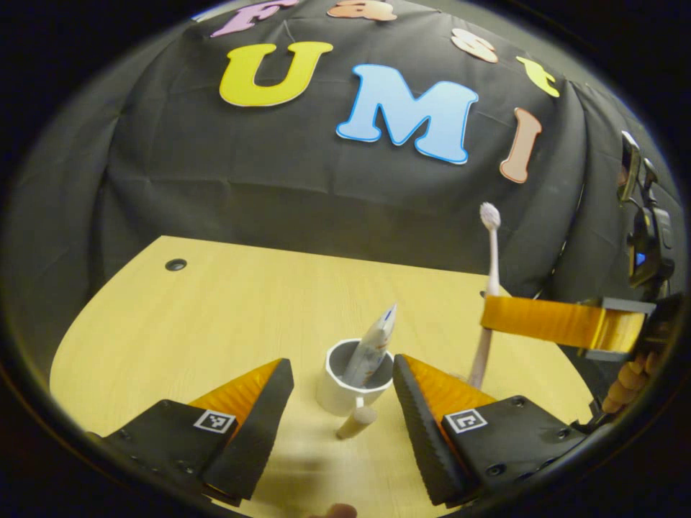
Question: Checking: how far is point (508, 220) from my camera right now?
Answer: 67.3cm

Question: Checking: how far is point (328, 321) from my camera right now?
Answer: 41.0cm

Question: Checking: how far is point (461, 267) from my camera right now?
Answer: 77.6cm

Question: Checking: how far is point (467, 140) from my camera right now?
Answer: 55.1cm

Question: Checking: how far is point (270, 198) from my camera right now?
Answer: 60.6cm

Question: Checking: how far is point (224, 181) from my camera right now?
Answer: 56.4cm

